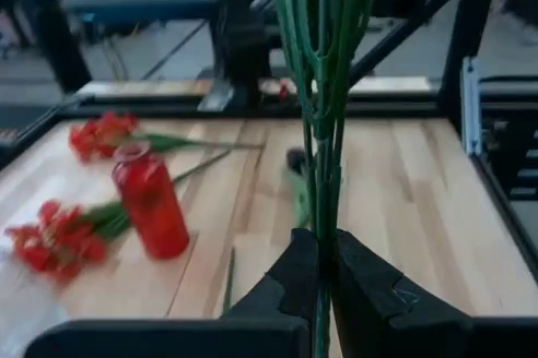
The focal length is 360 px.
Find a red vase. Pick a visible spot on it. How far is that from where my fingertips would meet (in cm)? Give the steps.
Where the fingertips would meet: pixel (324, 245), depth ≈ 11.0 cm
Red vase: pixel (141, 176), depth ≈ 34.1 cm
Forward = object depth - fingertip depth = 34.1 - 11.0 = 23.1 cm
Right of the fingertips ≈ -15.5 cm
Down from the fingertips ≈ -2.6 cm
Total distance = sqrt(forward^2 + right^2 + down^2) = sqrt(23.1^2 + (-15.5)^2 + (-2.6)^2) = 27.9 cm
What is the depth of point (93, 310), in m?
0.353
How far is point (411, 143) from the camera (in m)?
0.559
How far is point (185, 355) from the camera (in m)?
0.036
